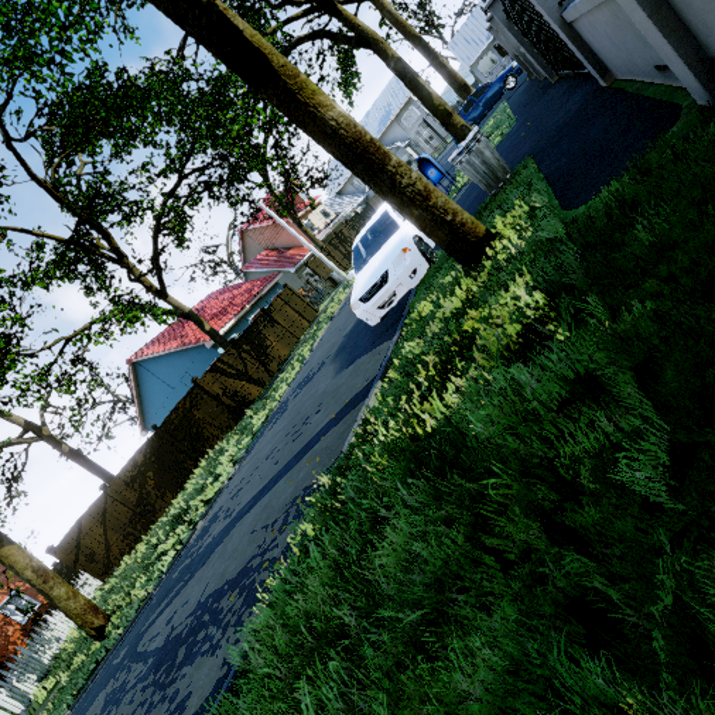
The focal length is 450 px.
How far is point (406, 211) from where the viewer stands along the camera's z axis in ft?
17.0

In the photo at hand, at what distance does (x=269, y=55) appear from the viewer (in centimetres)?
460

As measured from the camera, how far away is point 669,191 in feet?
9.79

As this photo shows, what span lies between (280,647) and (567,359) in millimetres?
2471

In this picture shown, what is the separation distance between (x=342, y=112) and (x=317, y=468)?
13.6 ft

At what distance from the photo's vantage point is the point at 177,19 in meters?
4.45

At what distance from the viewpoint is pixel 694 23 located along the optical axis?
2.95 m

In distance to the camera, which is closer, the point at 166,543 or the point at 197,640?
the point at 197,640

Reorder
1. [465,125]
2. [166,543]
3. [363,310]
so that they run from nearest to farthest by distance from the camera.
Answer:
[363,310]
[166,543]
[465,125]

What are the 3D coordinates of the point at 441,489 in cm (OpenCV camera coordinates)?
(53, 83, 280)

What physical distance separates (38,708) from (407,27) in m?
34.5

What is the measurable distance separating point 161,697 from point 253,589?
149 centimetres

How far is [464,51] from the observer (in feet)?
159

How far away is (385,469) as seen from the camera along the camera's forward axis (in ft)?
11.3

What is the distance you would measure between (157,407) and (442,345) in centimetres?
3053

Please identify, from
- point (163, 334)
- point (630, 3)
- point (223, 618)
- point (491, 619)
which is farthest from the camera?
point (163, 334)

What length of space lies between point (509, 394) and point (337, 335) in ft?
36.7

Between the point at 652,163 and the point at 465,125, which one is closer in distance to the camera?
the point at 652,163

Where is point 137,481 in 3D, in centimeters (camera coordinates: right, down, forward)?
(-872, 495, 1841)

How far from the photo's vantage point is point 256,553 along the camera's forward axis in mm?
5444

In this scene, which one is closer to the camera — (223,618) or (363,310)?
(223,618)

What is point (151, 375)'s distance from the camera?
2958 cm

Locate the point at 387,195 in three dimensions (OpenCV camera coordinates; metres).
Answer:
(0.35, -1.82, 5.13)
